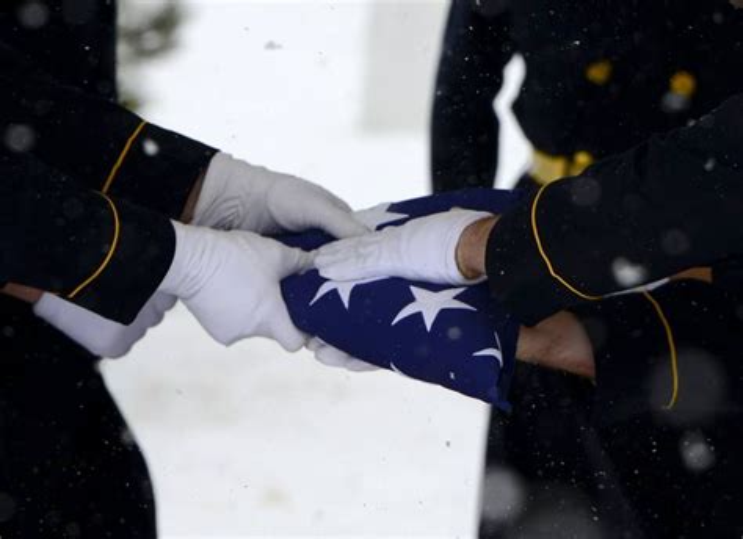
spatial distance the white glove @ (402, 251) to the folded american flag @ (413, 312) (m)	0.08
spatial distance the surface at (485, 165) to the surface at (71, 223) (m)	0.82
spatial distance the surface at (693, 46) to the surface at (303, 298) (m)	0.58
the white glove @ (402, 251) range from camera (m)	2.01
